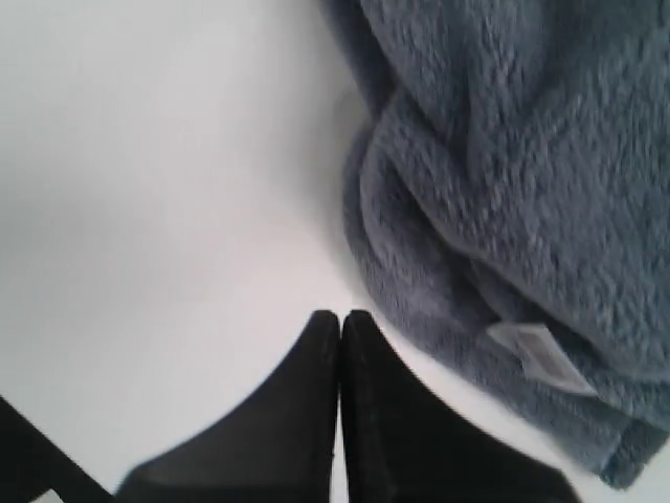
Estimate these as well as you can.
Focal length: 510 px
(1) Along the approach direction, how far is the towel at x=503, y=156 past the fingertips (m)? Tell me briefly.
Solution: Along the tool axis, the towel at x=503, y=156 sits beyond the tool tip by 0.031m.
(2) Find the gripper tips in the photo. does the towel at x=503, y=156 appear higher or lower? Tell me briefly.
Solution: The towel at x=503, y=156 is higher in the photo.
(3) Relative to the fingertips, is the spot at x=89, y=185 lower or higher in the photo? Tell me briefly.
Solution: In the photo, the spot at x=89, y=185 appears higher than the fingertips.
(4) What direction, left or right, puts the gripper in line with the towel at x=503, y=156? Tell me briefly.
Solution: Compared with the jaws, the towel at x=503, y=156 is off to the right.
